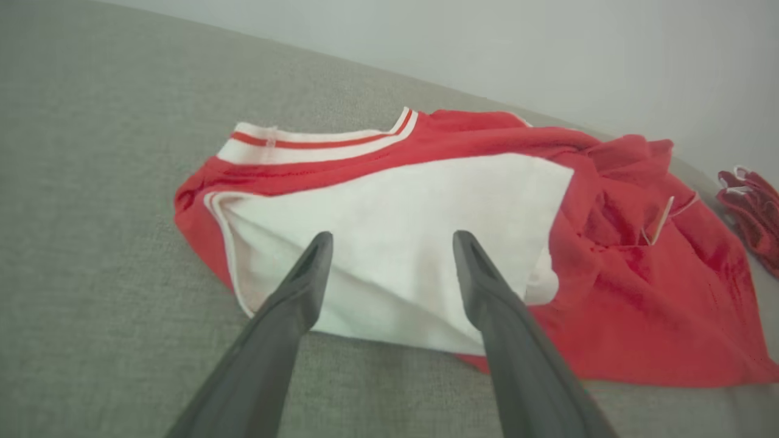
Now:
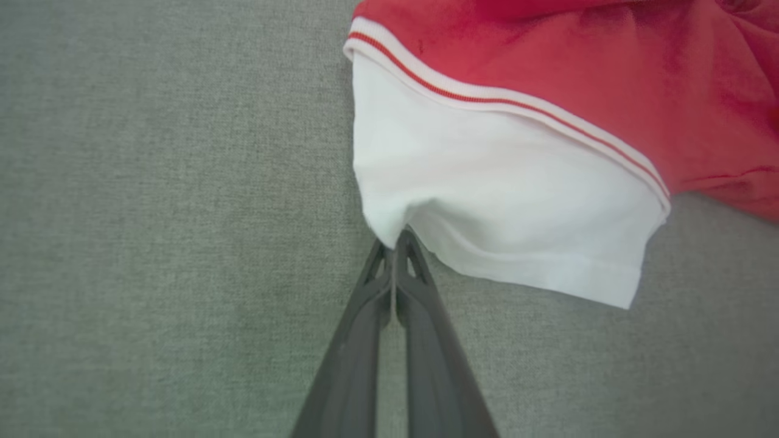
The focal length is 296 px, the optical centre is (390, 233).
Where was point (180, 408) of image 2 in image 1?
out of view
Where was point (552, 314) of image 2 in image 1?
out of view
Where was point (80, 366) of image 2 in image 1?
out of view
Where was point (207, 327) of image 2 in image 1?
out of view
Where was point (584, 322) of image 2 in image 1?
out of view
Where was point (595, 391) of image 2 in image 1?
out of view
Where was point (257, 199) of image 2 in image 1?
out of view
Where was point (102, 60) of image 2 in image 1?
out of view
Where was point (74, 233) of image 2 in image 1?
out of view
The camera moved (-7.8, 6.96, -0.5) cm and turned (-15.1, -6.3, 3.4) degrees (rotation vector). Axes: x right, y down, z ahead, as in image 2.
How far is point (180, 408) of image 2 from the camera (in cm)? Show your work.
Same point in image 1: out of view, so can't triangulate
Depth by eye: about 10.0 cm
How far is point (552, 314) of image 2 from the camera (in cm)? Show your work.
Same point in image 1: out of view, so can't triangulate
Depth by eye: about 12.8 cm
